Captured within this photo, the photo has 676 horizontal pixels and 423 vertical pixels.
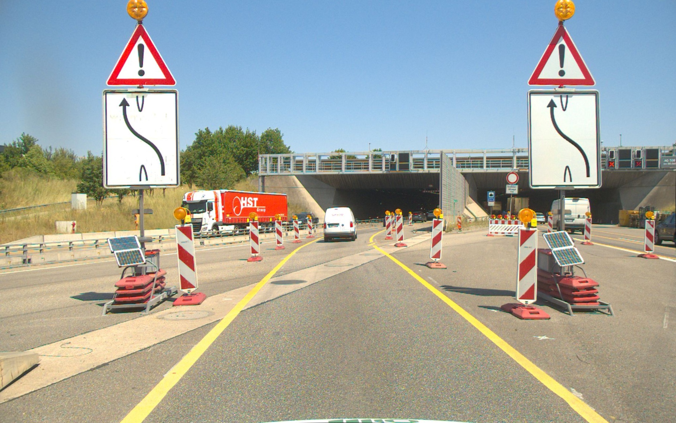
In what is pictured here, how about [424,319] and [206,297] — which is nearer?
[424,319]

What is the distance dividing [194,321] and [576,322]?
17.2 ft

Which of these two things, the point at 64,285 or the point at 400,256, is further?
the point at 400,256

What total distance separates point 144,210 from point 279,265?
4689 cm

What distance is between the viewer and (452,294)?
1025 centimetres

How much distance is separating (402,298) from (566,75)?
4.61 m

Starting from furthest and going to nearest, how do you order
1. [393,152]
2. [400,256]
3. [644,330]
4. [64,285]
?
[393,152], [400,256], [64,285], [644,330]

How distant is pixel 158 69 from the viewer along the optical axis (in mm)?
9748

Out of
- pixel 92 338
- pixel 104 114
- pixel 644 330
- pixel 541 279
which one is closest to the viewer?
pixel 92 338

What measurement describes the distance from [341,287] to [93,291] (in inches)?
201

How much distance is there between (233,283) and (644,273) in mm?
9946

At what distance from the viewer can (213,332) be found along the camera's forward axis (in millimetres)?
6932

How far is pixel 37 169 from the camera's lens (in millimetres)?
78361

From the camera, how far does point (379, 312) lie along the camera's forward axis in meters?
8.42

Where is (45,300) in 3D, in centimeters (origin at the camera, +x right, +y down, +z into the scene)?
(-559, 165, 1066)

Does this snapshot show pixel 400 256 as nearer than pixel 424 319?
No

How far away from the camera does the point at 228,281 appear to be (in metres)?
12.5

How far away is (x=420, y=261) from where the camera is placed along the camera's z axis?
16.5 meters

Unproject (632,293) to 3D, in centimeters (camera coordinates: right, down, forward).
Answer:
(540, 152, 1061)

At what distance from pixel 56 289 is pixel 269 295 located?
5.62 meters

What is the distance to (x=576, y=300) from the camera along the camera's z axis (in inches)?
350

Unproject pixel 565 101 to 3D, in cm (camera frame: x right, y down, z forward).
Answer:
(366, -167, 937)

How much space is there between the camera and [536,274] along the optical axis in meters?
8.58
